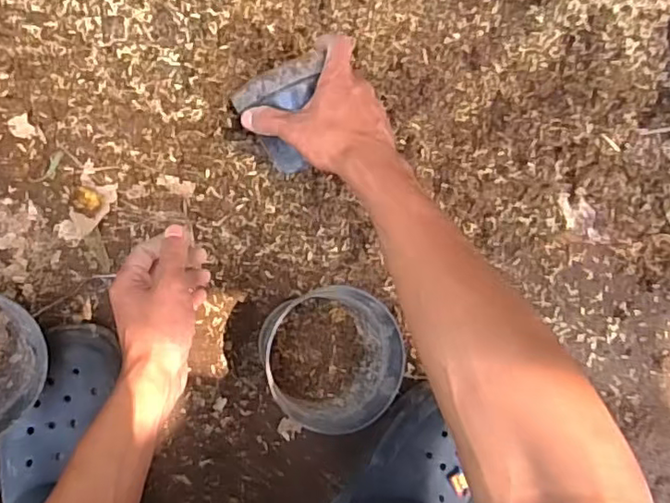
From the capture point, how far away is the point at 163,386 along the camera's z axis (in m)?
0.417

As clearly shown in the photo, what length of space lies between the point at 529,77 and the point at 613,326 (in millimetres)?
302

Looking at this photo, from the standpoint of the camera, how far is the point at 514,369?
34.3cm

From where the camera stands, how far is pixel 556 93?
2.279 feet

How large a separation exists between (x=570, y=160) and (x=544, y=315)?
17.5cm

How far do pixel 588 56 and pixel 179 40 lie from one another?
434mm

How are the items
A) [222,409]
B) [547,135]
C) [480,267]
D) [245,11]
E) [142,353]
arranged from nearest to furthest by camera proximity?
[480,267]
[142,353]
[245,11]
[222,409]
[547,135]

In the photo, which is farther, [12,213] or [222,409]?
[222,409]

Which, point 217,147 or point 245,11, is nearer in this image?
point 245,11

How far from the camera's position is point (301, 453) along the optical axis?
2.138 ft

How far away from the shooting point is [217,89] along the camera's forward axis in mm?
540

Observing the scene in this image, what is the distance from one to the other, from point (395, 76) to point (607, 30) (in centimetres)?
21.6

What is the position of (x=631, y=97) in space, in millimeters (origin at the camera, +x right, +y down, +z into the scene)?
(326, -176, 741)

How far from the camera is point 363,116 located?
18.99 inches

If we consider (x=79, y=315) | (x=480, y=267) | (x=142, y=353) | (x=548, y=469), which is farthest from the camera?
(x=79, y=315)

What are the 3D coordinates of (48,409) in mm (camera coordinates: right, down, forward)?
(-257, 141, 511)

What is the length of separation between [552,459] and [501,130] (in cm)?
43.8

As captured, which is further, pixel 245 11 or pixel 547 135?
pixel 547 135

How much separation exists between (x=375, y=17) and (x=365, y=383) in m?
0.360

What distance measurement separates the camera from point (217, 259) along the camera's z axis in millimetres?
610

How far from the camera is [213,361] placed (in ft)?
2.031

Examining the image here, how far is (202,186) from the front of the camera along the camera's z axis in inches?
23.27

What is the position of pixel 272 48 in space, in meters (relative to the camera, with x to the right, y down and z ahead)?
(-0.059, -0.183, 0.533)
